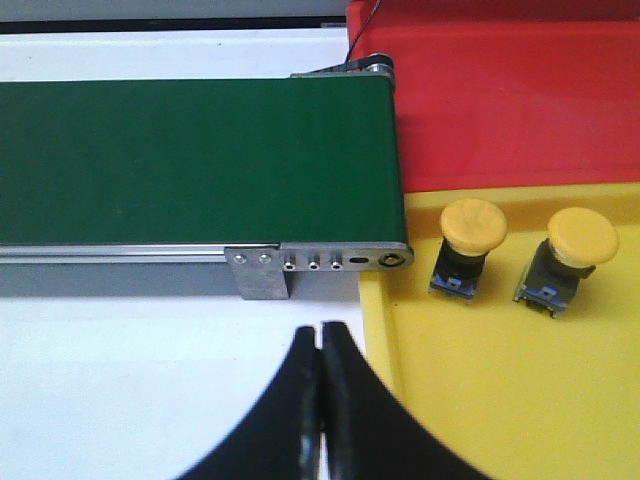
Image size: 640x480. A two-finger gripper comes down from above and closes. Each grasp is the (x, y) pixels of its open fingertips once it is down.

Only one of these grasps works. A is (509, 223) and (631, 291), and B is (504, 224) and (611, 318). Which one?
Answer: A

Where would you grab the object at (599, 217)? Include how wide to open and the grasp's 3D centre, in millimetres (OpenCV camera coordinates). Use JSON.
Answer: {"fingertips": [[520, 232], [613, 288]], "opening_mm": 61, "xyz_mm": [154, 19, 308]}

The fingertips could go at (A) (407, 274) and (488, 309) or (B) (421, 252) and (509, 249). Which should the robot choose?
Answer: B

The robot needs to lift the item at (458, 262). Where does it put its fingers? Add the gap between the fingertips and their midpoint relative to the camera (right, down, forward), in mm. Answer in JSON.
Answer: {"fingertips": [[418, 231], [511, 265]], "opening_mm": 60, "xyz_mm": [94, 13, 315]}

